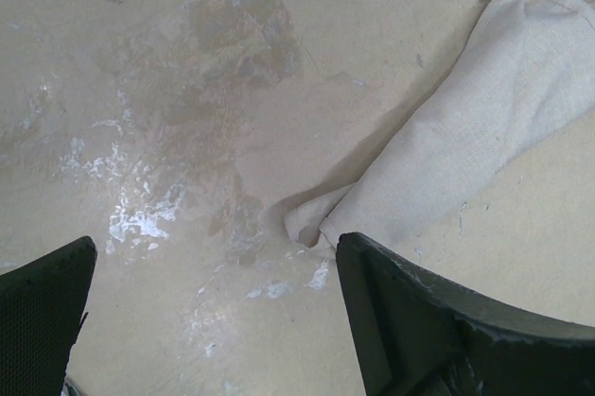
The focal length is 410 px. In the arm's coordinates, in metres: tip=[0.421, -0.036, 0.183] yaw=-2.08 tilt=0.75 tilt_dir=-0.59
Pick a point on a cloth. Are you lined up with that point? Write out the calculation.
Cloth: at (536, 72)
Going straight down, the gripper lands at: (213, 187)
Offset right in the image ≈ 0.235 m
Offset up in the image ≈ 0.089 m
Image right, in the arm's axes = (cos(yaw), sin(yaw)) = (cos(-2.08), sin(-2.08)) = (-0.487, -0.873)
Image up, in the arm's axes = (-sin(yaw), cos(yaw)) = (0.873, -0.487)
Move = offset right * image right + offset up * image up = 0.235 * (-0.487, -0.873) + 0.089 * (0.873, -0.487) = (-0.037, -0.248) m
New position = tip + move = (0.421, -0.036) + (-0.037, -0.248) = (0.384, -0.284) m
Distance to move = sqrt((-0.037)^2 + (-0.248)^2) = 0.251 m
Lined up (within 0.02 m)? 0.251 >= 0.02, so no
